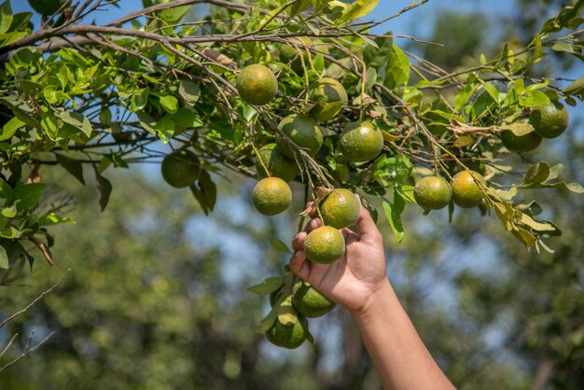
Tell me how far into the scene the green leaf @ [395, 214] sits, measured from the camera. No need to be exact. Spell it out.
one hundred forty-five centimetres

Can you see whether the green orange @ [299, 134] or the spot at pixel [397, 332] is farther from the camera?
the spot at pixel [397, 332]

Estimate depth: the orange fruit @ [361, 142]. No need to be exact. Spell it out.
one hundred twenty-nine centimetres

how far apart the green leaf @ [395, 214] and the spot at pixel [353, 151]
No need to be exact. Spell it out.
nineteen centimetres

